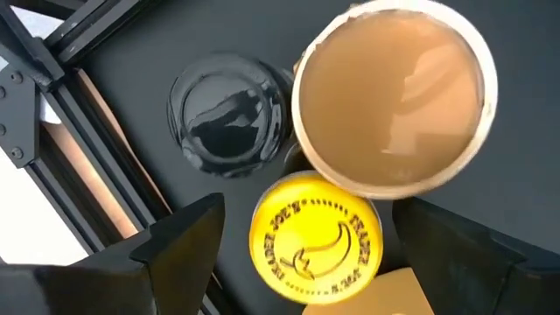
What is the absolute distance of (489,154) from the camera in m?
0.182

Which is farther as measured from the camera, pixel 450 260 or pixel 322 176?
pixel 322 176

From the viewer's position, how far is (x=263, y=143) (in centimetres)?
9.7

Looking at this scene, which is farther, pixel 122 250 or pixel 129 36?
pixel 129 36

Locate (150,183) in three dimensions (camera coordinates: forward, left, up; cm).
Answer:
(21.6, 10.1, -1.7)

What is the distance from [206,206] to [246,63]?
4.9 cm

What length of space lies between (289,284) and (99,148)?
17.4cm

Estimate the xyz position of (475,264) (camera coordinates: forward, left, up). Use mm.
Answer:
(66, -46, -25)

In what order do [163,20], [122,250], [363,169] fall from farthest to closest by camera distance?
1. [163,20]
2. [363,169]
3. [122,250]

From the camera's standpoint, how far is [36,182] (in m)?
0.211

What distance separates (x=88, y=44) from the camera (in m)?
0.188

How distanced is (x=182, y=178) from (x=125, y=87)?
7.7cm

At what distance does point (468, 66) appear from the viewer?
0.075 metres

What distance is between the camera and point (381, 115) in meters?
0.081

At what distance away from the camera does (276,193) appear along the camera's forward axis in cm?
10.2

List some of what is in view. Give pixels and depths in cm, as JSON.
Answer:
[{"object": "wider tan-topped jar", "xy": [392, 94], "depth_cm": 7.9}, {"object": "small dark-lidded jar", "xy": [229, 112], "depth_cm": 9.6}]

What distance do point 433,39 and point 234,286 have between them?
219 millimetres

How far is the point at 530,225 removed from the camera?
0.188 m
